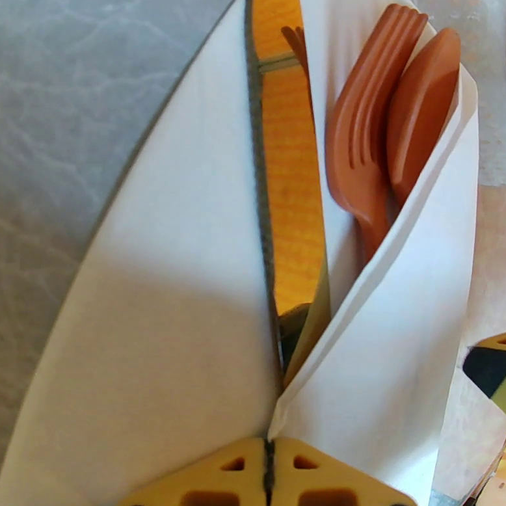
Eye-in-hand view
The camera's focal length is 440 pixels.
> With the knife located at <285, 144> fixed, is moving the gripper to the right what it would take to align them?
a: Yes
b: No
a: Yes
> Which direction in the image, down or up, should the knife located at <285, 144> be moved toward the napkin located at <161, 306>?
a: up
b: down
b: down
> Relative position in the image: is the napkin located at <161, 306> right or left of the knife located at <285, 144>?
a: left
b: right
a: left
> Will moving the gripper forward by 3 centimetres overshoot the knife located at <285, 144> at the fingertips?
a: Yes
b: No
a: Yes
